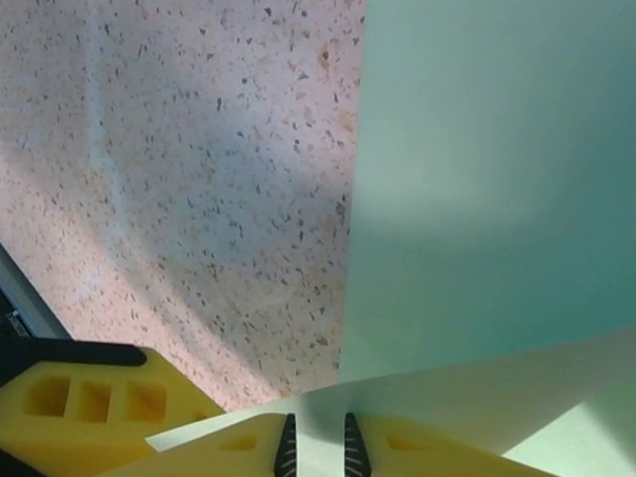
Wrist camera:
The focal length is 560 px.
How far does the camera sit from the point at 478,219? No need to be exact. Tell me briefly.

That's 116 mm.

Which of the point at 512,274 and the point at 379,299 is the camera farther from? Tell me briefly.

My answer is the point at 379,299.

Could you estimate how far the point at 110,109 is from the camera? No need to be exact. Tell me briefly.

Roughly 222 mm.

